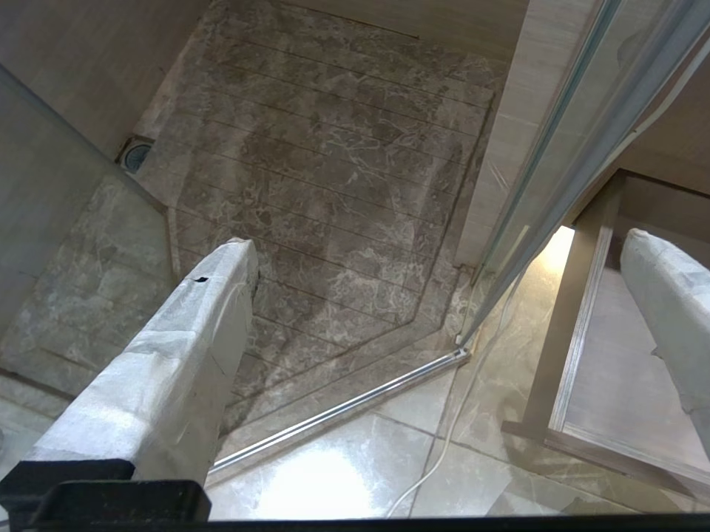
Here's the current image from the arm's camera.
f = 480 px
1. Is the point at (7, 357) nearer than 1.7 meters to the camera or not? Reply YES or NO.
YES
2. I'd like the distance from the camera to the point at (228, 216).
0.98 meters
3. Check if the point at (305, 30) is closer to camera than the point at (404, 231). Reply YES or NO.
NO
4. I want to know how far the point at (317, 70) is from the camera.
1.09 meters
